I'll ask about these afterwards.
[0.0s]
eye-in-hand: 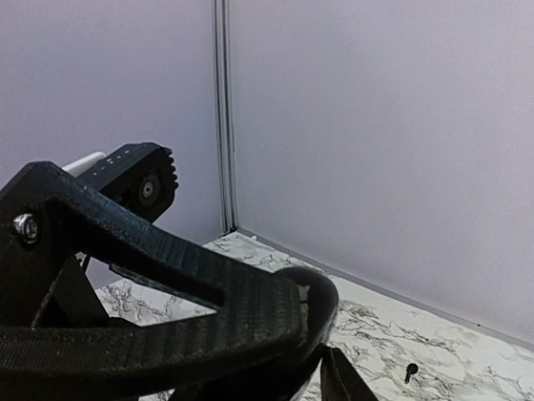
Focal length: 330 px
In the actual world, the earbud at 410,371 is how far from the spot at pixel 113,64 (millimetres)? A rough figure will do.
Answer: 745 mm
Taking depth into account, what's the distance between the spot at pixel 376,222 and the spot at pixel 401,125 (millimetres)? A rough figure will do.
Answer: 185 mm
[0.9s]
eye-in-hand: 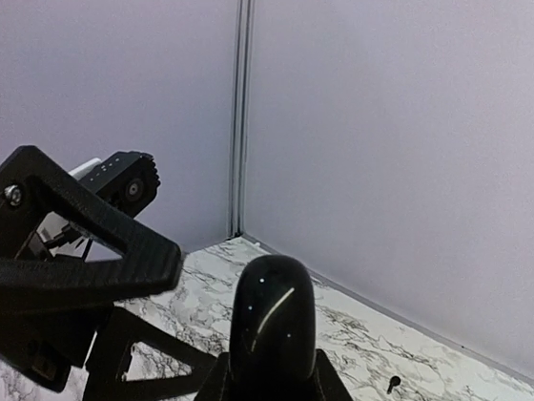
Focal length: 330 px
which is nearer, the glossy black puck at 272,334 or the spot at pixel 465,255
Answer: the glossy black puck at 272,334
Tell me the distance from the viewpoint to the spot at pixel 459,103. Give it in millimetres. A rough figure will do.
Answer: 449 mm
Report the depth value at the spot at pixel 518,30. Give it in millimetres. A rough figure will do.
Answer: 346 mm
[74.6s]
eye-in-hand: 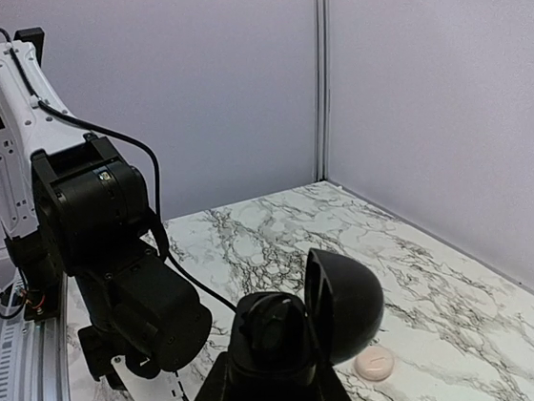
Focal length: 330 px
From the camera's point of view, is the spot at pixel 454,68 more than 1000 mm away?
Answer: no
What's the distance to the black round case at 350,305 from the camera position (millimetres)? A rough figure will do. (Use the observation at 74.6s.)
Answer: 65 mm
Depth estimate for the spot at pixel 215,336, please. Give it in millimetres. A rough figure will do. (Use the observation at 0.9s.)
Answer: 509 mm
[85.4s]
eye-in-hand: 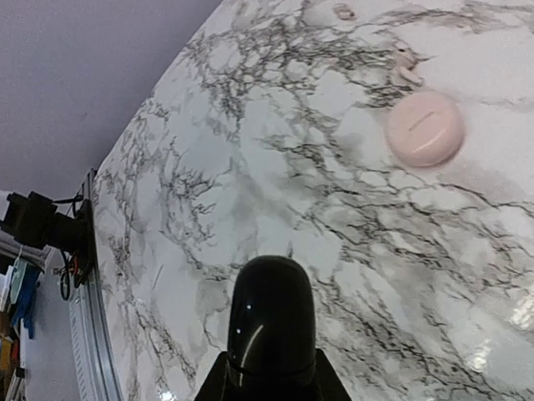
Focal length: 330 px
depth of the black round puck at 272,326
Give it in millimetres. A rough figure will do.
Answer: 66 mm
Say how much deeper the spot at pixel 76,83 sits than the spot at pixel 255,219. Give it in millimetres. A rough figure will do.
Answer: 319 mm
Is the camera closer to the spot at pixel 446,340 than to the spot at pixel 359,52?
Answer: yes
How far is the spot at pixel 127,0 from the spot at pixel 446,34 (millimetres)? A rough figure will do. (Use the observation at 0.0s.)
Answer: 606 mm
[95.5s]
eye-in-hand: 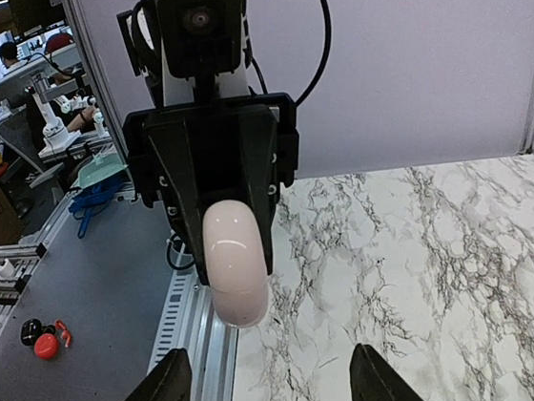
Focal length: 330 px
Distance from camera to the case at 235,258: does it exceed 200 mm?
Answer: no
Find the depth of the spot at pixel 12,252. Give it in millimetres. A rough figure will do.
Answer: 651 mm
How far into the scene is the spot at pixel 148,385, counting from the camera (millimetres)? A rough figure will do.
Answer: 72 mm
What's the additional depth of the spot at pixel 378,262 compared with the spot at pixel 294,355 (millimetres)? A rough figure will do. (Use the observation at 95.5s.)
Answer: 95 mm
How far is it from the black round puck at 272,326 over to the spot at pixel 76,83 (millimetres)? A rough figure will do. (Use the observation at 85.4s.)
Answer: 706 mm
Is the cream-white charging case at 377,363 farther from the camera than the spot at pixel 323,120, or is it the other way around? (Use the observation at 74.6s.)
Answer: the spot at pixel 323,120
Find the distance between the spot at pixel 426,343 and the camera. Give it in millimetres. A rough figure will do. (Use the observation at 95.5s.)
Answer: 367 mm
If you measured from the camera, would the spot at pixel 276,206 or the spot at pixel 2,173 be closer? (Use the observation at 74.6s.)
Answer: the spot at pixel 2,173
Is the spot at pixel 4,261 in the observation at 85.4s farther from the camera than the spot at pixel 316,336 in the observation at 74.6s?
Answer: yes
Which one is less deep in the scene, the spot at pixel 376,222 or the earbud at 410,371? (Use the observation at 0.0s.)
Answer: the earbud at 410,371
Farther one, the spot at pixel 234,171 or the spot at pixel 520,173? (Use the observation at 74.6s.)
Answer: the spot at pixel 234,171
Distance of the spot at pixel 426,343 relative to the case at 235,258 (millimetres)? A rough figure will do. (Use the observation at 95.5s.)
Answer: 381 mm
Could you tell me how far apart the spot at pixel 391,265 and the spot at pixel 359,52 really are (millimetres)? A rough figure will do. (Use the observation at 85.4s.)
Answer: 184 mm
